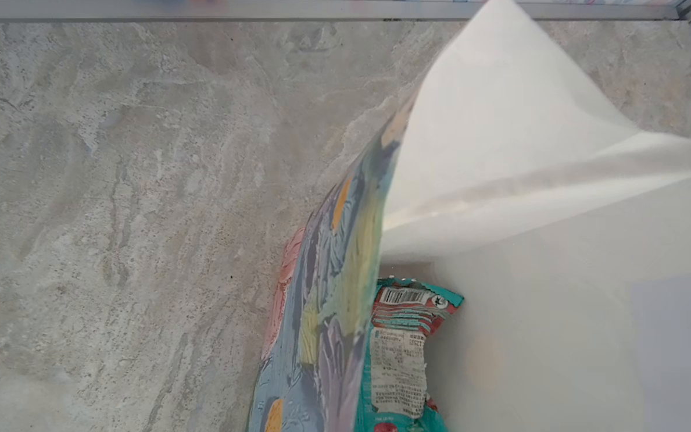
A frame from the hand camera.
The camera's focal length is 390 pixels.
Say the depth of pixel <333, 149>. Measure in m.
0.394

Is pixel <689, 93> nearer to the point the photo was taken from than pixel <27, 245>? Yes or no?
no

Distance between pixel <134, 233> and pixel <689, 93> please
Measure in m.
0.767

